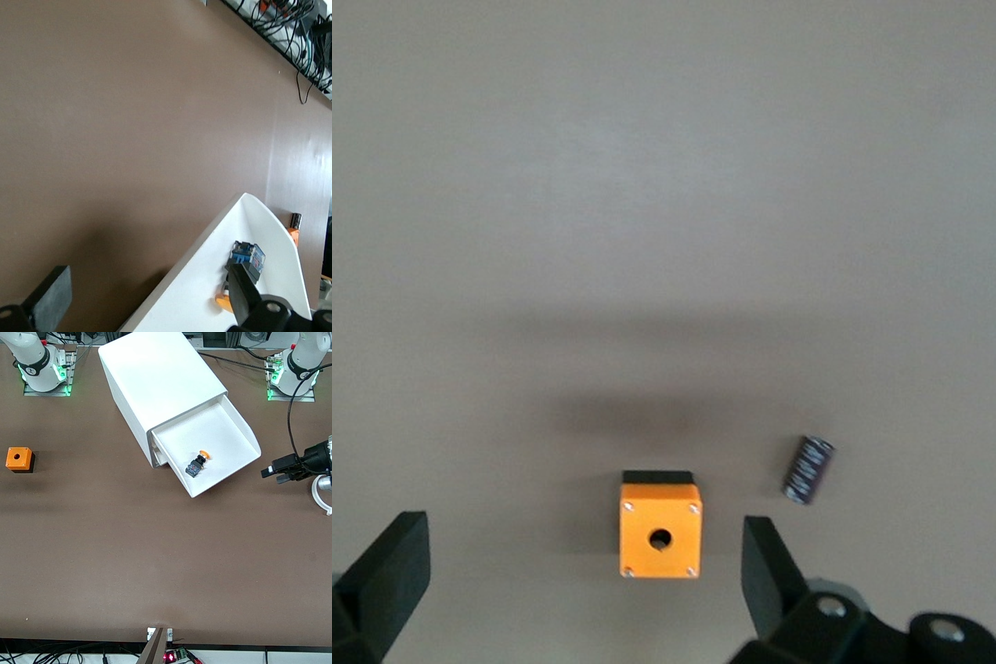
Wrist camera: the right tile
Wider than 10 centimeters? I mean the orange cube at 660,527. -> no
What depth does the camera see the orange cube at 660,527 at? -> about 48.1 centimeters
